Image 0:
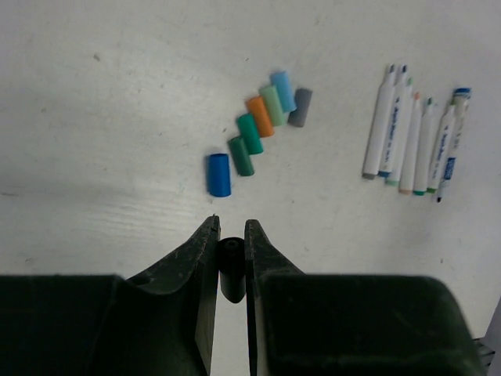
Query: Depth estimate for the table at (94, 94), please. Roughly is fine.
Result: Roughly 18 cm from the viewpoint.
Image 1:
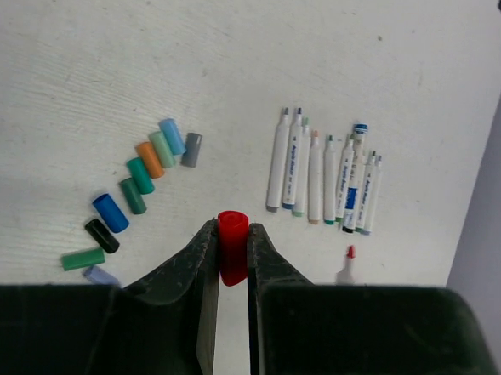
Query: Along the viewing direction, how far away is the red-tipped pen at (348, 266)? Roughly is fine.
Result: Maybe 47 cm.
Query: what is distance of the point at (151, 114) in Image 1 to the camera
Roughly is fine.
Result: It's about 28 cm away.
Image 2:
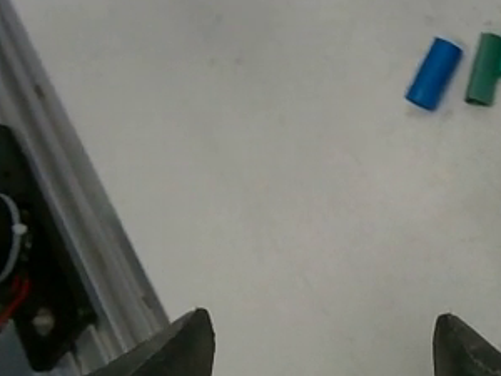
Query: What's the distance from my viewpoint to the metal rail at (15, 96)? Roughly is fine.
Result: Roughly 57 cm from the viewpoint.
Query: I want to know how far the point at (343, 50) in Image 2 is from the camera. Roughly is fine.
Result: Close to 35 cm.
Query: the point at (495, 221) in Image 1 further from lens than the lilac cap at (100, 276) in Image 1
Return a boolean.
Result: True
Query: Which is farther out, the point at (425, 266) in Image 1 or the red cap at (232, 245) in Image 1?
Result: The point at (425, 266) in Image 1 is the farther one.
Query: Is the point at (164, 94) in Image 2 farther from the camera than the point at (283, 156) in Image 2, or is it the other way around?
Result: The point at (164, 94) in Image 2, I'd say.
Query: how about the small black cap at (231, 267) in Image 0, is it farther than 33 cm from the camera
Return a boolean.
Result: False
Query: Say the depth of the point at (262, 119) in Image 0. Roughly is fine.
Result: Estimated at 23 cm.
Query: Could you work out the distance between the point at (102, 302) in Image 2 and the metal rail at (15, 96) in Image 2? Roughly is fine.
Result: Around 21 cm, point to point.
